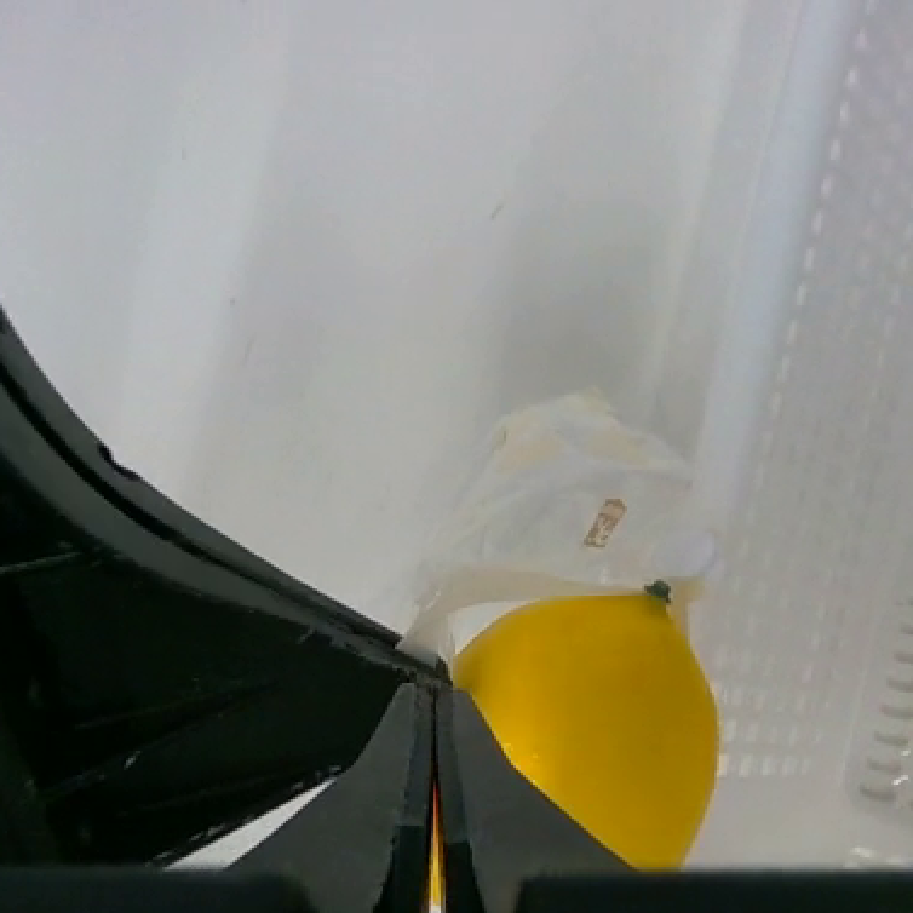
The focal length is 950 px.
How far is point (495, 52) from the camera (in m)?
0.432
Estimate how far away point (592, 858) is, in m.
0.082
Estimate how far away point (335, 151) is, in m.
0.477
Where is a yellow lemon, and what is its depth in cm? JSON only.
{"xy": [592, 691], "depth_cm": 18.8}
